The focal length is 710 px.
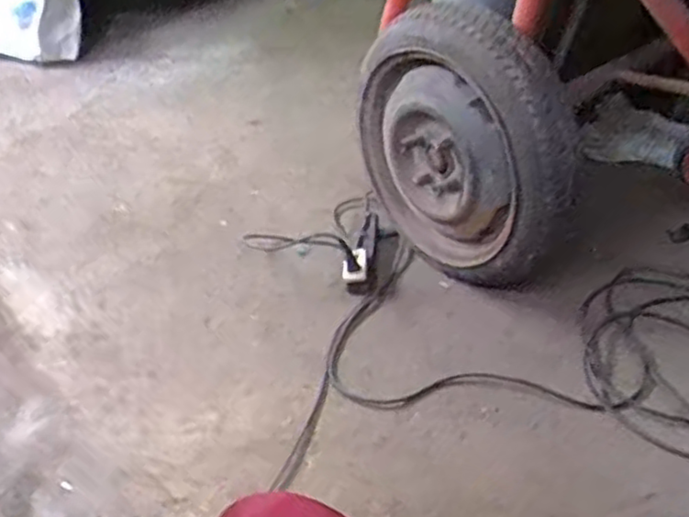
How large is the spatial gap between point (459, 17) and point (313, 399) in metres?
0.628

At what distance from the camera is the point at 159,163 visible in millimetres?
1715

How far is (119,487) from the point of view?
40.89 inches

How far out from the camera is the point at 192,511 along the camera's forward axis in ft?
3.261

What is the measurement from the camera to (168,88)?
2.085m

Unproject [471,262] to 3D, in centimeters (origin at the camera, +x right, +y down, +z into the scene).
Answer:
(22.2, 0.7, 125.8)

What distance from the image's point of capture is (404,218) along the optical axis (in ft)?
4.505

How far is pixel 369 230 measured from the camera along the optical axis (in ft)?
4.771

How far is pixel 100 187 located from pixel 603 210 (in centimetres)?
109.8

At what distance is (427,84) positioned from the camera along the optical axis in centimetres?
117.6

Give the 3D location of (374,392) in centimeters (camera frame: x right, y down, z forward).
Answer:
(4.9, 21.7, 114.8)

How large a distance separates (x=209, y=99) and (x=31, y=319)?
0.938 meters

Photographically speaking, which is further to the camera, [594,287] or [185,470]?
[594,287]

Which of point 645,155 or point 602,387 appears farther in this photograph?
point 645,155

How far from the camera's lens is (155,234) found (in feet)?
4.876

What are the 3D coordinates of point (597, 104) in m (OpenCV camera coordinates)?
(0.529, -0.322, 1.522)

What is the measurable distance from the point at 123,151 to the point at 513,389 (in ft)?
3.719

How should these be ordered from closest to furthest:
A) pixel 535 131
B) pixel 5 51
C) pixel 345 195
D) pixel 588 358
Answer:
pixel 535 131
pixel 588 358
pixel 345 195
pixel 5 51

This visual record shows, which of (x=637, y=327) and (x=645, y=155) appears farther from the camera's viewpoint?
(x=645, y=155)

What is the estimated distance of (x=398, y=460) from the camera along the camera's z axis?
1.044 meters

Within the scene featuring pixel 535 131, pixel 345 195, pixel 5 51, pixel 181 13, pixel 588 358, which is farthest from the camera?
pixel 181 13

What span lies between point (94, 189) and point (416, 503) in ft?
3.512

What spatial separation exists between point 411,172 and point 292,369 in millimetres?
415
